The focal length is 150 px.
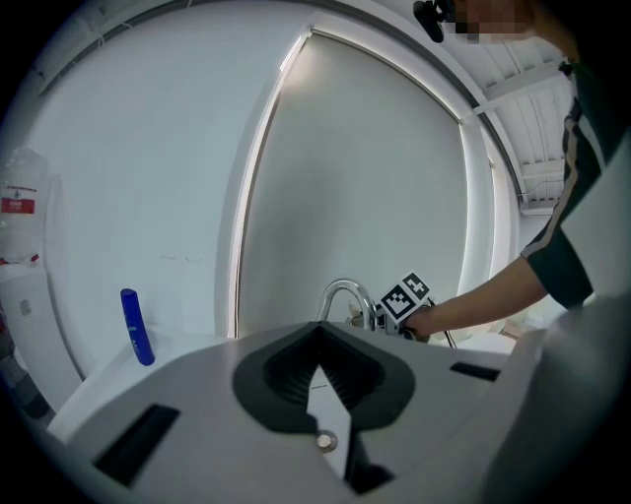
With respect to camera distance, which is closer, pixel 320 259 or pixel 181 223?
pixel 181 223

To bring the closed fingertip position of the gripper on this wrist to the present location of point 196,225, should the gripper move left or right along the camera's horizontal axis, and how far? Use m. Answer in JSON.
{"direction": "left", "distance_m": 0.281}

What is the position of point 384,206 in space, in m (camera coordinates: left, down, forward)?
(-0.292, -0.202, 0.596)

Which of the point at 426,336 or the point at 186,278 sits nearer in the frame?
the point at 426,336

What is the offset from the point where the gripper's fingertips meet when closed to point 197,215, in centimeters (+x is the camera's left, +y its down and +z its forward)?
(27.9, -13.9, 17.2)

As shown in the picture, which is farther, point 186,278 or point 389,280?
point 389,280

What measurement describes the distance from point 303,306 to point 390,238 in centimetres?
47.3

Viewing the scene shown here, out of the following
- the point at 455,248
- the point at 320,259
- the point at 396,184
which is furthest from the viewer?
the point at 455,248

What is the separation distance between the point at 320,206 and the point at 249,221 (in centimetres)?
25.0

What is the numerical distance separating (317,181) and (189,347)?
660 mm

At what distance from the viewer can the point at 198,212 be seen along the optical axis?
0.923ft

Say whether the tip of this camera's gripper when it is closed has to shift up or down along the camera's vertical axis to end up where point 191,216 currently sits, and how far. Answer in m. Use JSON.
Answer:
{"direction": "up", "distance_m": 0.138}

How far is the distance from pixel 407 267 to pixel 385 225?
25.4 cm

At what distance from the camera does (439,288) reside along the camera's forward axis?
31.01 inches

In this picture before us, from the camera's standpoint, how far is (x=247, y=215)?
1.481 ft

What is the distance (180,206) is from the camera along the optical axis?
267 millimetres

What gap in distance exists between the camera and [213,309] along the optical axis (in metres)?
0.308

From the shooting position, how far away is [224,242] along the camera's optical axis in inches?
13.38

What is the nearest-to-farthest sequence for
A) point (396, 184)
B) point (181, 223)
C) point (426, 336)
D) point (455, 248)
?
1. point (426, 336)
2. point (181, 223)
3. point (396, 184)
4. point (455, 248)

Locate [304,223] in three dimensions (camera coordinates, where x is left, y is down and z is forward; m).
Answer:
(0.042, -0.100, 0.508)

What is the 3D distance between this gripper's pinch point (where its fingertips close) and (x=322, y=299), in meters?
0.206

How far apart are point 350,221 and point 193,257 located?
0.511 m

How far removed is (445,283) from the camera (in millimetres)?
804

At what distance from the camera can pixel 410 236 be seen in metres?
0.658

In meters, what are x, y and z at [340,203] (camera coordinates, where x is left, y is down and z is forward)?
(-0.091, -0.186, 0.538)

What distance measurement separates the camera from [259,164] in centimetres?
44.3

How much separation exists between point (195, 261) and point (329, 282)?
1.427ft
